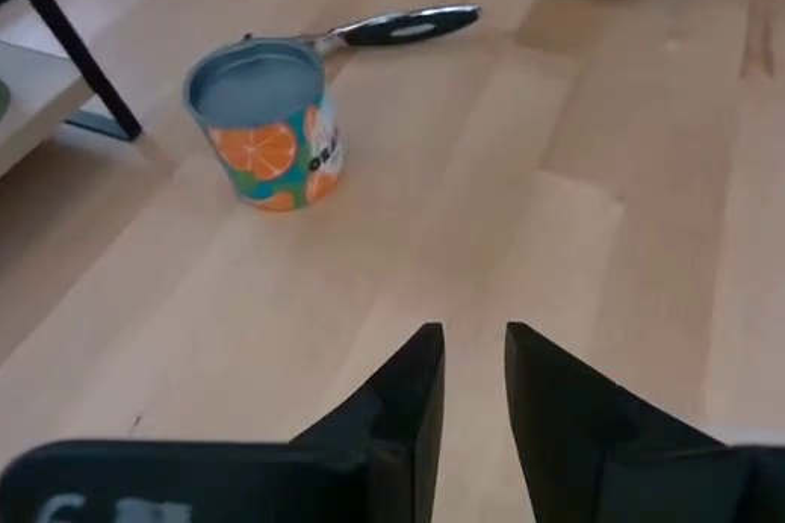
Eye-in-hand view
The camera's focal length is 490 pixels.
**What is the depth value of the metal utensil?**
315 mm

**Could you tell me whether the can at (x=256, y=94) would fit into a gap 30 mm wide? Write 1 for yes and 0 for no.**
0

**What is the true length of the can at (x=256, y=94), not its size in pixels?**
84 mm

